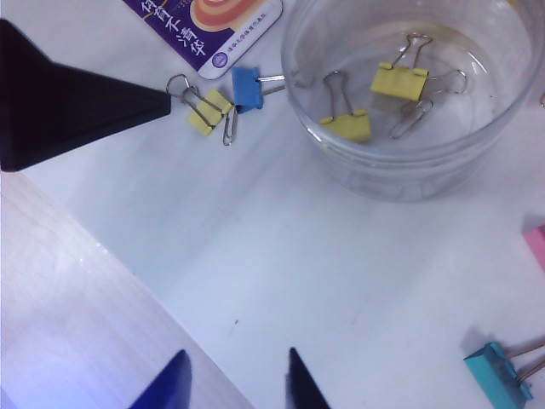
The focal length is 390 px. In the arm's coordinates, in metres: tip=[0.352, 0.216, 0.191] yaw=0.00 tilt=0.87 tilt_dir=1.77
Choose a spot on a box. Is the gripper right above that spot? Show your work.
Box: at (417, 95)
Where the gripper would land: (311, 339)
Gap right in the image ≈ 0.059 m
Gap up in the image ≈ 0.118 m
Image right, in the arm's axes = (cos(yaw), sin(yaw)) = (cos(0.00), sin(0.00)) = (1.000, 0.000)
Image up, in the arm's axes = (-sin(yaw), cos(yaw)) = (0.000, 1.000)
Move = gap right · image right + gap up · image up = 0.059 · (1.000, 0.000) + 0.118 · (0.000, 1.000) = (0.059, 0.118) m
Goal = tip + move = (0.352, 0.216) + (0.059, 0.118) = (0.411, 0.334) m
Length of the move = √(0.059² + 0.118²) = 0.132 m
Lined up (within 0.02 m)? 0.132 ≥ 0.02, so no
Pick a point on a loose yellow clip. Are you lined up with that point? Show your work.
Loose yellow clip: at (209, 112)
Where the gripper would land: (311, 339)
Gap right in the image ≈ -0.060 m
Gap up in the image ≈ 0.131 m
Image right, in the arm's axes = (cos(yaw), sin(yaw)) = (cos(0.00), sin(0.00)) = (1.000, 0.000)
Image up, in the arm's axes = (-sin(yaw), cos(yaw)) = (0.000, 1.000)
Move = gap right · image right + gap up · image up = -0.060 · (1.000, 0.000) + 0.131 · (0.000, 1.000) = (-0.060, 0.131) m
Goal = tip + move = (0.352, 0.216) + (-0.060, 0.131) = (0.292, 0.347) m
Length of the move = √((-0.060)² + 0.131²) = 0.144 m
Lined up (within 0.02 m)? 0.144 ≥ 0.02, so no
